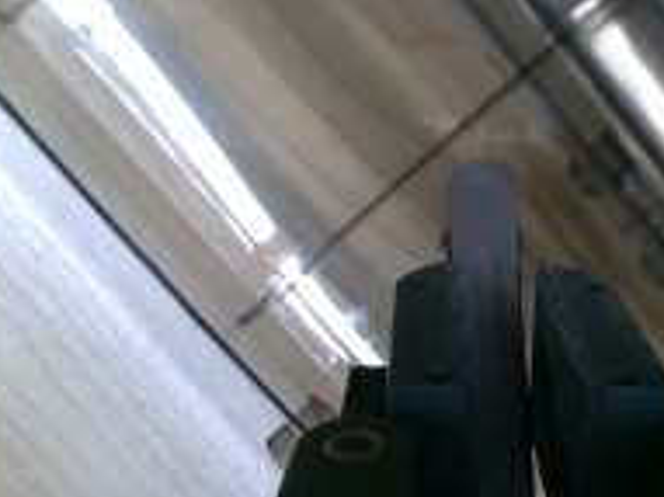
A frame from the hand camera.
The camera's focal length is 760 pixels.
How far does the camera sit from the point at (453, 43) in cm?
17.6 cm.

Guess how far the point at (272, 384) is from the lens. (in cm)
18.3 cm.

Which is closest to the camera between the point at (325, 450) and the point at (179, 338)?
The point at (325, 450).

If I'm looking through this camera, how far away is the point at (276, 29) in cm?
18.0 cm.

